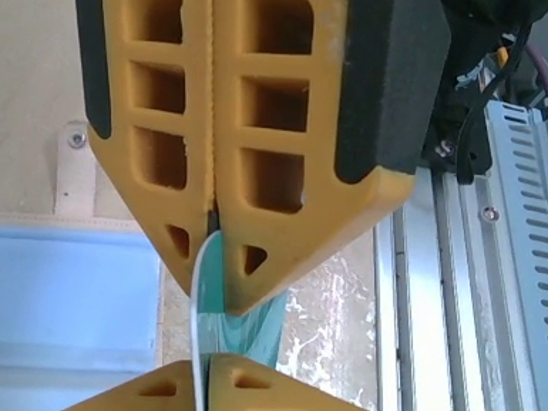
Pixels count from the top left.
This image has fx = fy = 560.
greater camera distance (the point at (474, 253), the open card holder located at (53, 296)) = the point at (474, 253)
